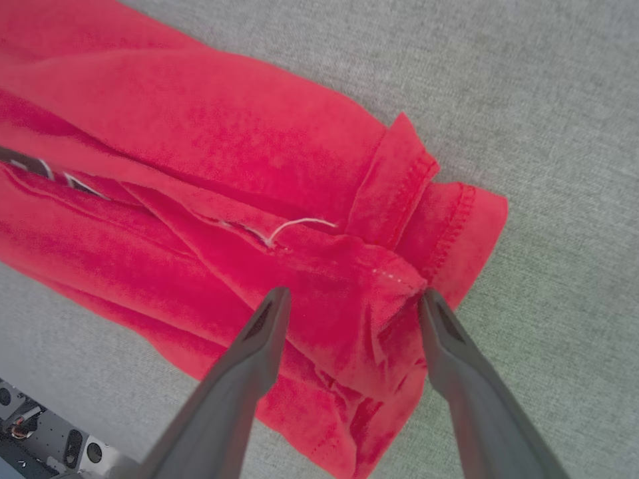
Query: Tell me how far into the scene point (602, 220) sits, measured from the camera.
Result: Depth: 10.3 centimeters.
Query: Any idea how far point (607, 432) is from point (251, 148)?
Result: Roughly 16.2 centimeters.
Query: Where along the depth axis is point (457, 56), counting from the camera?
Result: Point (457, 56) sits about 11.1 centimeters away.
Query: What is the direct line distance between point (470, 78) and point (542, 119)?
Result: Approximately 2.8 centimeters.
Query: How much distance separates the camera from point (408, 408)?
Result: It's 11.5 centimeters away.
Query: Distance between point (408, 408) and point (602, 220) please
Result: That's roughly 9.4 centimeters.
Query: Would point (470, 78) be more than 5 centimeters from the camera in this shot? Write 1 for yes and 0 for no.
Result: 1
